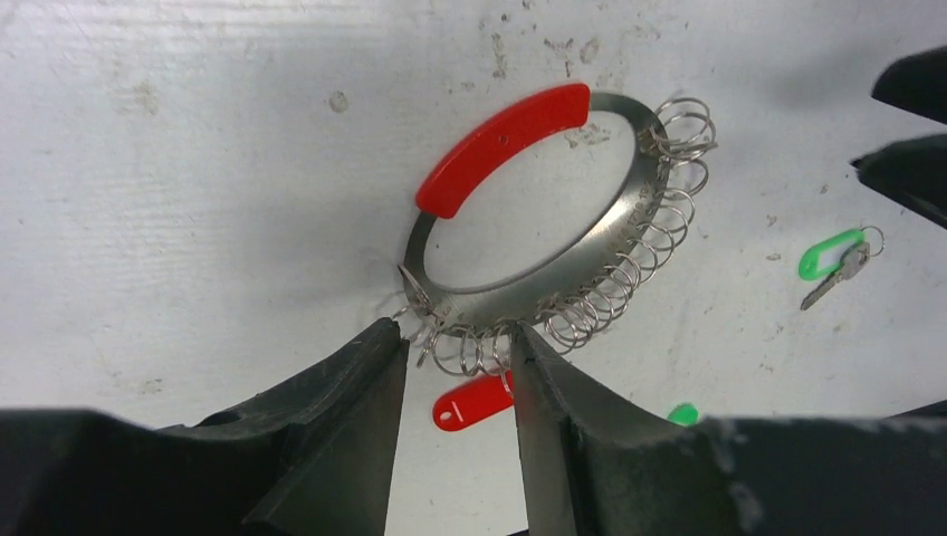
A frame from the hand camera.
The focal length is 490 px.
please estimate depth for the plain silver key seen at x=857, y=257
Answer in mm. Use a full sentence.
The camera is separated from the plain silver key seen at x=857, y=257 by 293 mm.

please estimate depth for the red-tagged key seen at x=478, y=399
Answer in mm. Use a full sentence.
The camera is separated from the red-tagged key seen at x=478, y=399 by 233 mm.

How long does the red-tagged key seen at x=478, y=399 measure from end to end, in mm? Use a full sentence.
Measured end to end, the red-tagged key seen at x=478, y=399 is approximately 37 mm.

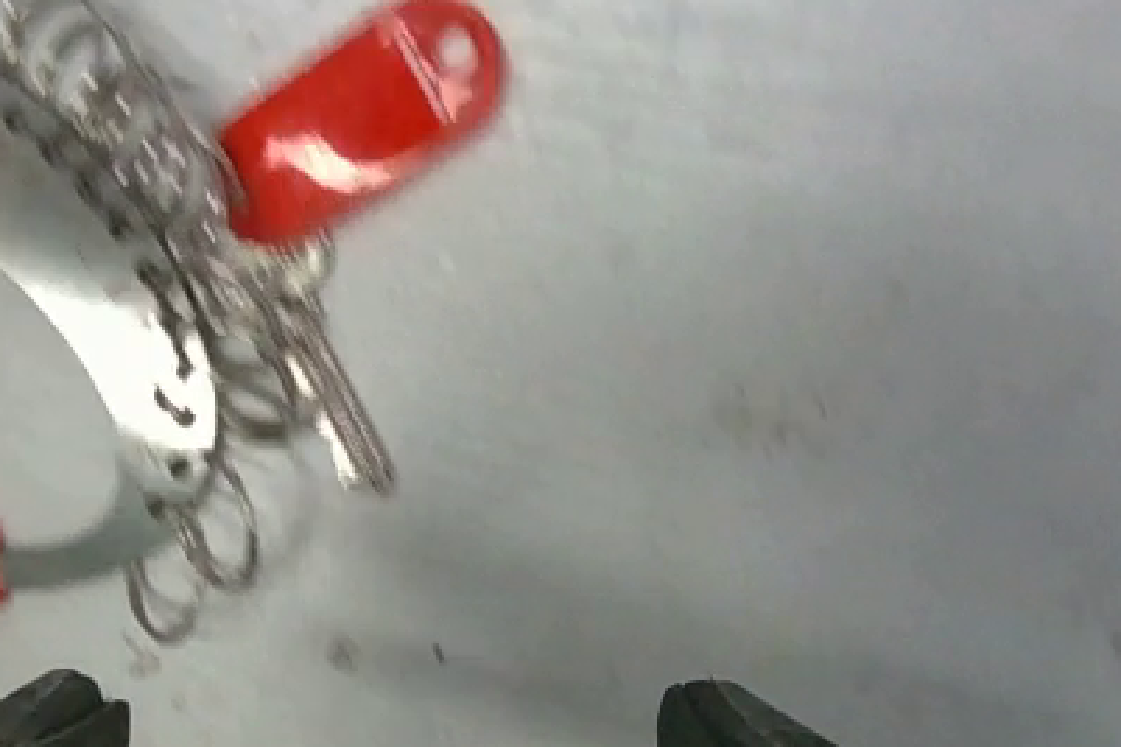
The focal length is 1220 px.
please estimate depth for the red tag
Answer in mm. Use a full sentence.
The camera is separated from the red tag by 176 mm.

How long does the red tag measure from end to end, in mm? Use a full sentence.
Measured end to end, the red tag is approximately 46 mm.

